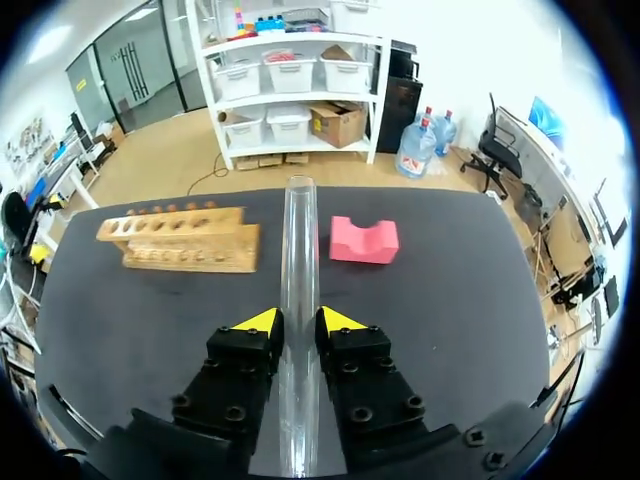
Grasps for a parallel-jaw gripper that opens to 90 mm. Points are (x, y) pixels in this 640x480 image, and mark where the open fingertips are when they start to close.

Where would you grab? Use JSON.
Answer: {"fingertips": [[361, 275], [366, 220]]}

